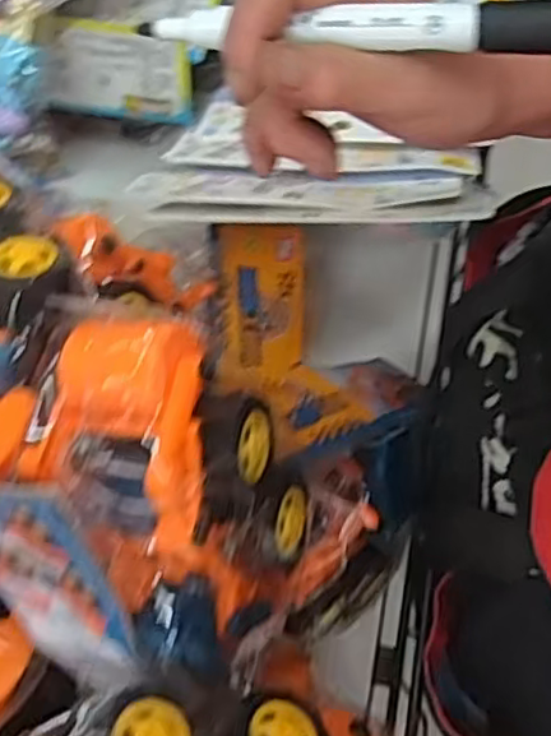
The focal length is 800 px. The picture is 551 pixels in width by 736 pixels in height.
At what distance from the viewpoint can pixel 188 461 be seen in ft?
1.27

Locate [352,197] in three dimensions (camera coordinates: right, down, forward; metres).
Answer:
(0.053, -0.117, 0.529)

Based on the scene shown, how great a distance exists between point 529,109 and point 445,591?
11.75 inches

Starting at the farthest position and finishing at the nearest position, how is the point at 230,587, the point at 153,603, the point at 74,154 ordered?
the point at 74,154, the point at 230,587, the point at 153,603

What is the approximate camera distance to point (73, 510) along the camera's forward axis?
35.9cm

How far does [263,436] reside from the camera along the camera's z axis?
1.403 ft

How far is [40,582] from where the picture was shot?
0.41m

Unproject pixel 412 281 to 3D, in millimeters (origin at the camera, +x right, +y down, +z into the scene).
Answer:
(130, -85, 749)

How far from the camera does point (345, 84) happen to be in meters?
0.25

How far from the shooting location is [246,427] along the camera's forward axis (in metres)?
0.42

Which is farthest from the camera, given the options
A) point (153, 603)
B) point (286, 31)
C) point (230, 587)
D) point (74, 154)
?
point (74, 154)

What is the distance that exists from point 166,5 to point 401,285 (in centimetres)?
33.0

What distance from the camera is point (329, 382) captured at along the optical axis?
605 mm

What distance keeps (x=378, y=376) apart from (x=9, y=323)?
323 mm

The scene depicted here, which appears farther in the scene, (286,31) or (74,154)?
(74,154)

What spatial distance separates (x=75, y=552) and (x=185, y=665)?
8.9cm

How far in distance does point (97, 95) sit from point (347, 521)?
41.2 cm

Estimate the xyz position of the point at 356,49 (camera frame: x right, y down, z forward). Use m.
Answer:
(0.027, -0.107, 0.252)

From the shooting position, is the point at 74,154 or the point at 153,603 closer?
the point at 153,603

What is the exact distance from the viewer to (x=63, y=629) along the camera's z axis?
423 millimetres

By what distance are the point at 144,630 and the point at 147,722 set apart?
0.04 meters

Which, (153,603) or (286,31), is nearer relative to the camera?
(286,31)

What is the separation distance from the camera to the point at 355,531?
52.4 centimetres
